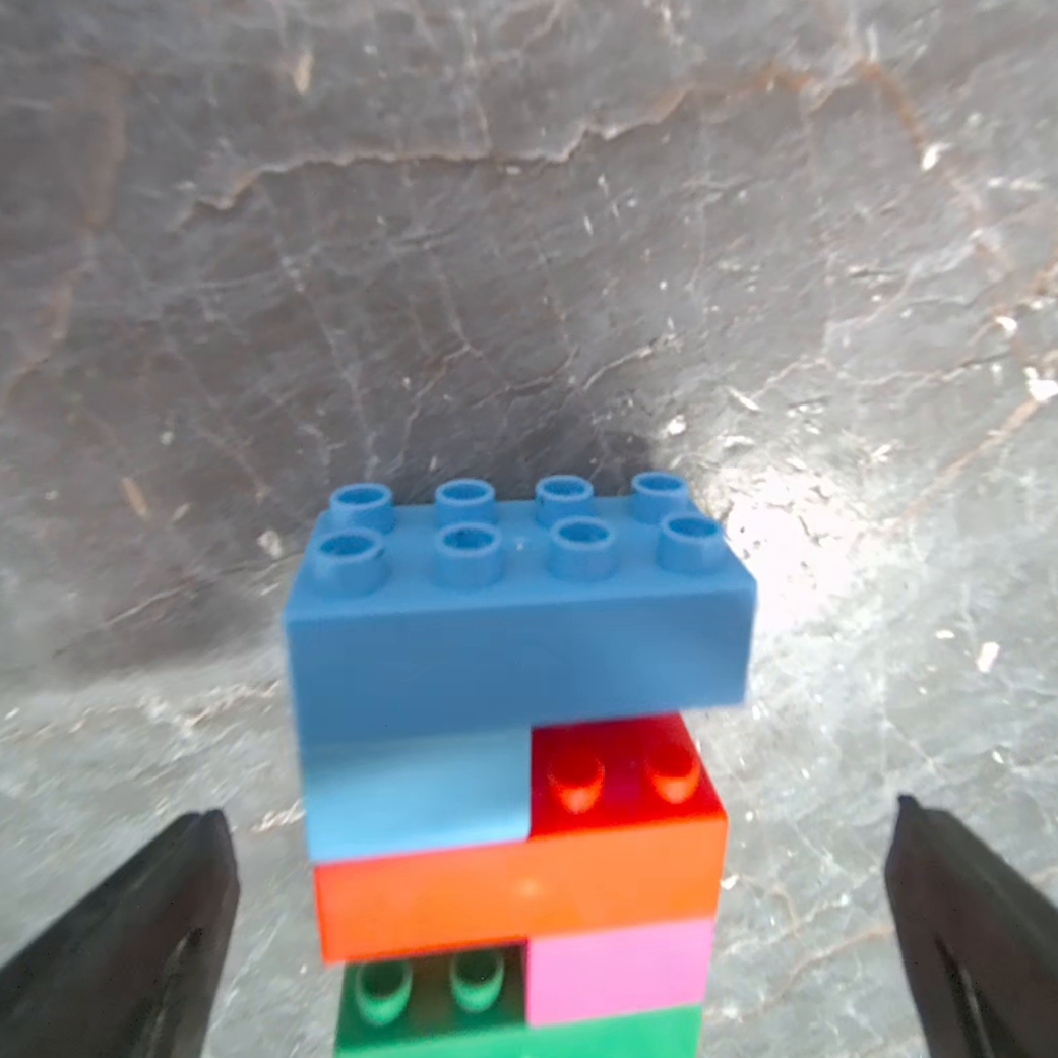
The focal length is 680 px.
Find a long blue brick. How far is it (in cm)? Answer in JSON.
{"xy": [576, 622], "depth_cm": 8.9}
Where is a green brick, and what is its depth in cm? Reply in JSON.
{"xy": [441, 1054], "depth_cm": 11.2}
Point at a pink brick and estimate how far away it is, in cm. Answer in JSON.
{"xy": [637, 969], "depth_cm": 11.2}
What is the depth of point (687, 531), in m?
0.10
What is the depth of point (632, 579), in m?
0.09
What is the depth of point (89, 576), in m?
0.11
